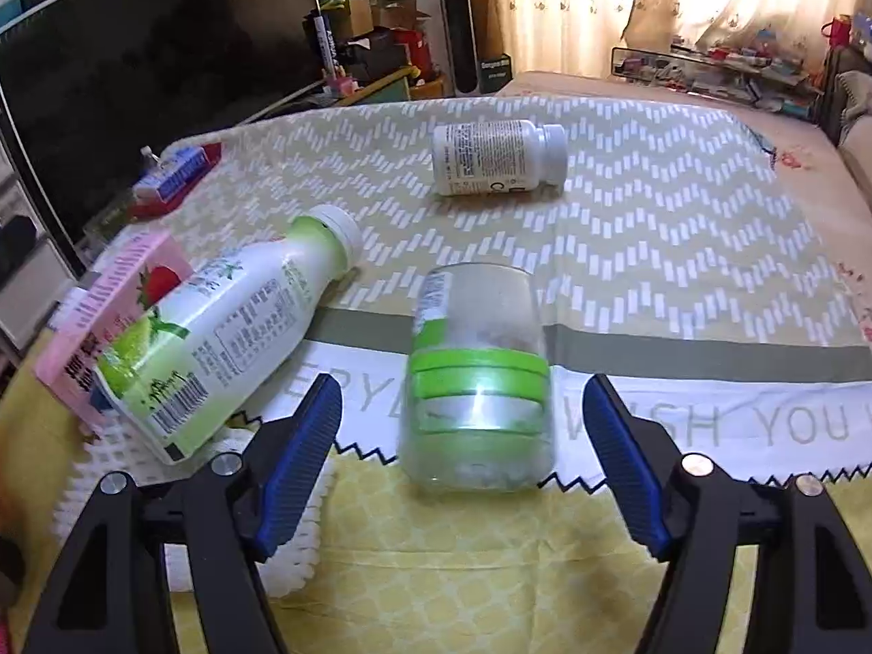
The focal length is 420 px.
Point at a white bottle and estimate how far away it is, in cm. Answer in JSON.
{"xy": [478, 156], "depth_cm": 24.5}
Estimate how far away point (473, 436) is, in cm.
11.2
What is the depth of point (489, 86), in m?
2.31
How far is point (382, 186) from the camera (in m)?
0.30
